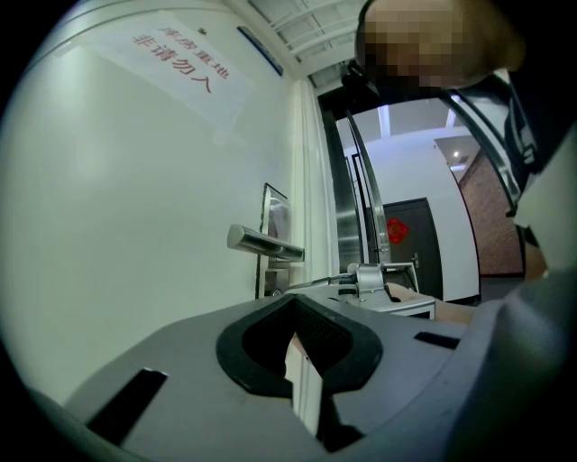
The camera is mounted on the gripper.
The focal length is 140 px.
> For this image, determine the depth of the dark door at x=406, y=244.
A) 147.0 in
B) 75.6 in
B) 75.6 in
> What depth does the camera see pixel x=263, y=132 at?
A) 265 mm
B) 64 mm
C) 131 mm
A) 265 mm
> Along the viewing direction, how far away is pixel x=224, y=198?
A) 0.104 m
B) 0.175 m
B) 0.175 m
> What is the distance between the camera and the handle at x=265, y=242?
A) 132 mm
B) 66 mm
A) 132 mm
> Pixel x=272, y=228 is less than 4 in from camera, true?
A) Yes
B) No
B) No
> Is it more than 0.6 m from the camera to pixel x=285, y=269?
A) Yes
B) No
B) No
